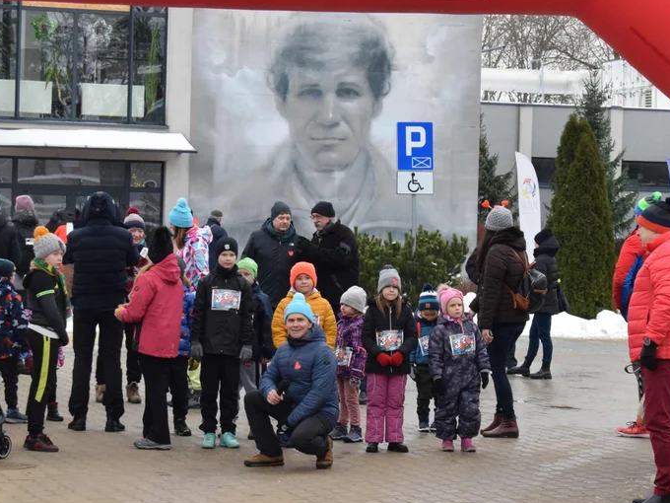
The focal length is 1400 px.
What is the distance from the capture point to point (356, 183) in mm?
33593

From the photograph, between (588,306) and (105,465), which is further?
(588,306)

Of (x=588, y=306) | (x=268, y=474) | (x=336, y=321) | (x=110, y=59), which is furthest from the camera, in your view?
(x=110, y=59)

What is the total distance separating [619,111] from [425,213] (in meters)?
16.6

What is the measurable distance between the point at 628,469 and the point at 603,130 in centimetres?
3568

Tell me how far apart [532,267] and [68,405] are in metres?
6.33

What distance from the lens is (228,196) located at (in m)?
32.5

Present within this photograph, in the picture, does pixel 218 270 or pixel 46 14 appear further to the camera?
pixel 46 14

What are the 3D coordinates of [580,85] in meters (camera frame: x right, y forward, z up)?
(9.68, 55.04, 6.54)

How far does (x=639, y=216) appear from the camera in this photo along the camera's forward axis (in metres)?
9.57

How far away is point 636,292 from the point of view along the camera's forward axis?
9.16 metres

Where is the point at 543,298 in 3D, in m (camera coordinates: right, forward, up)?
(2.40, 16.14, -0.54)

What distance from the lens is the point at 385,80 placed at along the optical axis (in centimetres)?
3352

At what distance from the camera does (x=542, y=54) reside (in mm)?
62327

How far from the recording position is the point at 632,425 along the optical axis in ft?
42.6

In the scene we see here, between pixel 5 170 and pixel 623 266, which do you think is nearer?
pixel 623 266

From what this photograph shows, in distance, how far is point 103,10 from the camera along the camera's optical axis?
103 ft

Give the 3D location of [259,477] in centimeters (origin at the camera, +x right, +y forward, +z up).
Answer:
(-55, 1016, -165)

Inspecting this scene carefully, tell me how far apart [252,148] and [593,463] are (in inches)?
881

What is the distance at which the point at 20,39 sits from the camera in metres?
30.9

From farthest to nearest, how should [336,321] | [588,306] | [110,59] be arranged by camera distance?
[110,59] → [588,306] → [336,321]

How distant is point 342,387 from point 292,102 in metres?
21.4

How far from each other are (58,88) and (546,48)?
33.2 meters
